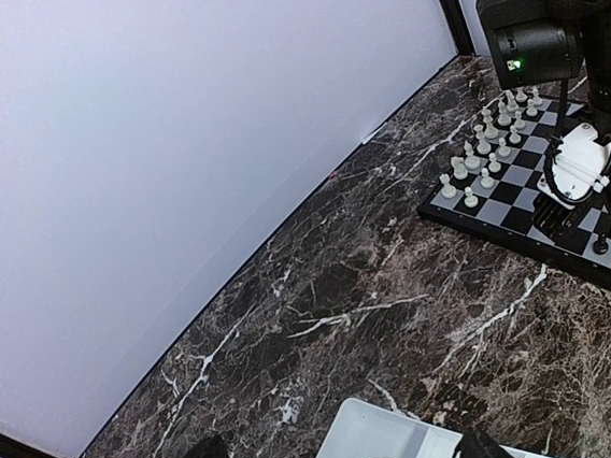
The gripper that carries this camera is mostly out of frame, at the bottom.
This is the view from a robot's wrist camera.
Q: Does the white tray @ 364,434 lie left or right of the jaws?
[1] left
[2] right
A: [2] right
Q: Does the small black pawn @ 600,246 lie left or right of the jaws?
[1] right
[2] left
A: [1] right
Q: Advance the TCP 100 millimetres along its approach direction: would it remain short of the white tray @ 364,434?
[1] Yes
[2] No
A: [1] Yes
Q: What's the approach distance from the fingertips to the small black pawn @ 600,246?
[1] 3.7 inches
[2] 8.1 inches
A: [2] 8.1 inches
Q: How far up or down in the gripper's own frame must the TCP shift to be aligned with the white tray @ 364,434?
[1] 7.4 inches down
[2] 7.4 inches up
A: [1] 7.4 inches down
